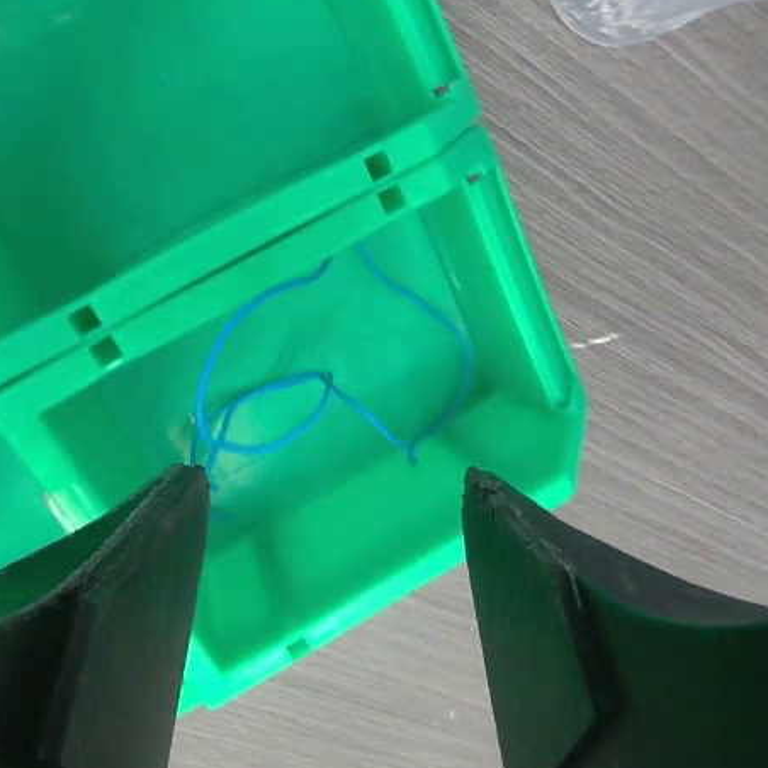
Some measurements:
To get the green tray seen at x=34, y=162 more centred, should the arm rotate the camera a bit left? -> yes
From the middle of the image, which direction, right or left, should a sideways sweep go so that it meets the green tray seen at x=34, y=162 on its way to the border? -> left
